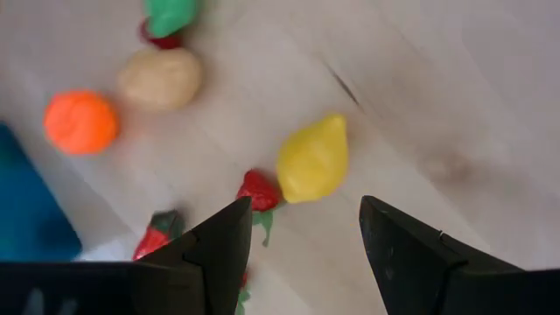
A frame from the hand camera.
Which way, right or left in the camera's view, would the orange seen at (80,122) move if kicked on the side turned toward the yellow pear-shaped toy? left
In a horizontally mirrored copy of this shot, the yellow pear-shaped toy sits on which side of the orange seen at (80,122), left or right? left
